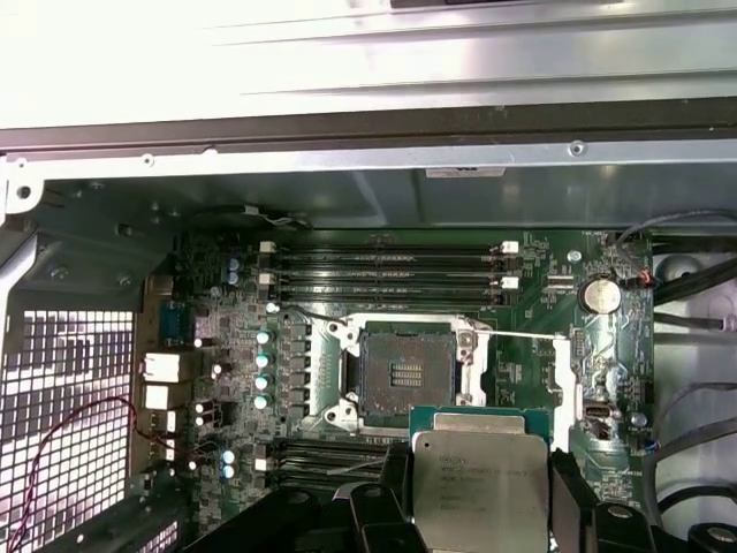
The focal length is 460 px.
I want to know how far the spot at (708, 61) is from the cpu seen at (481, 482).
11.2 inches.
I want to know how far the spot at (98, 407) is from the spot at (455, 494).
7.7 inches.
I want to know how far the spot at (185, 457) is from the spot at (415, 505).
7.8 inches.
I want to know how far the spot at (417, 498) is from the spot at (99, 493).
7.5 inches.
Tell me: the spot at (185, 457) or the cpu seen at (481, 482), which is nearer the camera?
The cpu seen at (481, 482).
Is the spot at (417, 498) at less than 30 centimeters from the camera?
Yes.
